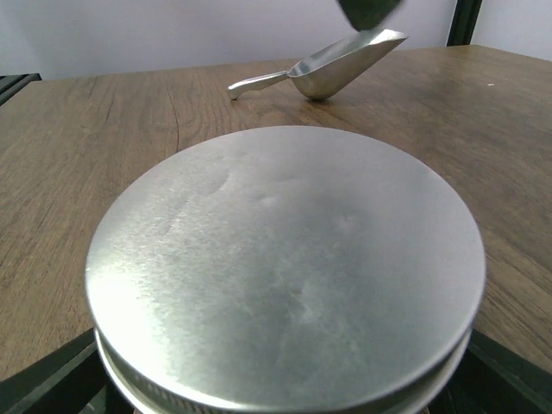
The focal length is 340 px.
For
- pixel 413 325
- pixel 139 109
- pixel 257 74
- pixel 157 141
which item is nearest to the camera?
pixel 413 325

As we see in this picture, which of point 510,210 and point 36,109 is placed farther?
point 36,109

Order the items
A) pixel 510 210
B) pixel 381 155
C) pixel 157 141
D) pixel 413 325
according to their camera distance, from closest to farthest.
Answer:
pixel 413 325 < pixel 381 155 < pixel 510 210 < pixel 157 141

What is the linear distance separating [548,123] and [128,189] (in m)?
0.344

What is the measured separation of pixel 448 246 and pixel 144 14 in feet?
1.818

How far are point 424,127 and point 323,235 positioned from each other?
0.853 feet

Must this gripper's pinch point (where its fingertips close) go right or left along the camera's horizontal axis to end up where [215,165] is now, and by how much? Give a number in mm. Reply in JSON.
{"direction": "left", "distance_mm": 17}

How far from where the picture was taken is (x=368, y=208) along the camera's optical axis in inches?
2.86

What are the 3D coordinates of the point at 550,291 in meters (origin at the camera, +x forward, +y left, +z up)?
(0.138, -0.115, -0.035)

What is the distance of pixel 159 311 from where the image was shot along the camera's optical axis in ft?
0.182

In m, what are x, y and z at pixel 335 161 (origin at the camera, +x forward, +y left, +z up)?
(0.087, -0.016, 0.012)

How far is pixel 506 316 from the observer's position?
129mm

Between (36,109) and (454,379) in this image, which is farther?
(36,109)

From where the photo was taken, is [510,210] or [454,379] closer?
[454,379]

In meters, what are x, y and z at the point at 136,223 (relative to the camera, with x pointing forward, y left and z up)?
(0.073, 0.030, -0.004)

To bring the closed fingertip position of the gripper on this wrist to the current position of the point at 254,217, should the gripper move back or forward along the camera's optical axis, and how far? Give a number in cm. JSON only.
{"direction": "back", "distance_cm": 2.3}

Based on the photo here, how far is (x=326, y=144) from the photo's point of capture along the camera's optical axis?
9.4 centimetres

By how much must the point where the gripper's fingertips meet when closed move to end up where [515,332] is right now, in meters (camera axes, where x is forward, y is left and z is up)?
(0.028, -0.088, -0.012)

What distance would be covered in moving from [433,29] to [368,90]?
361mm

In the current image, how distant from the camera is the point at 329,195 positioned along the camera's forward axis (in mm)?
77

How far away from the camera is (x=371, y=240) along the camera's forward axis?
66 mm

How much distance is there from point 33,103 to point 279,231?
420 mm

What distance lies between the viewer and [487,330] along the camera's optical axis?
4.88 inches

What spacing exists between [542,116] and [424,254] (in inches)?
13.09

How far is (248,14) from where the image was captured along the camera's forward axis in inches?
20.39

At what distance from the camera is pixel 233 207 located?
7.5cm

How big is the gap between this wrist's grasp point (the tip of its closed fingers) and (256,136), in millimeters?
56
